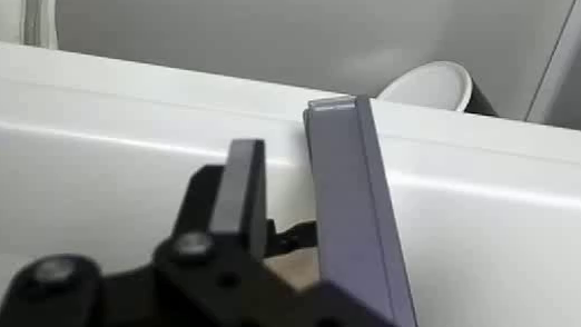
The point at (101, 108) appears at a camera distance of fourteen inches.
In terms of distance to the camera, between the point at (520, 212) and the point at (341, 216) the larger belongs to the point at (520, 212).
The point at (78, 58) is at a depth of seventeen inches.
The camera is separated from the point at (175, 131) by fourteen inches.
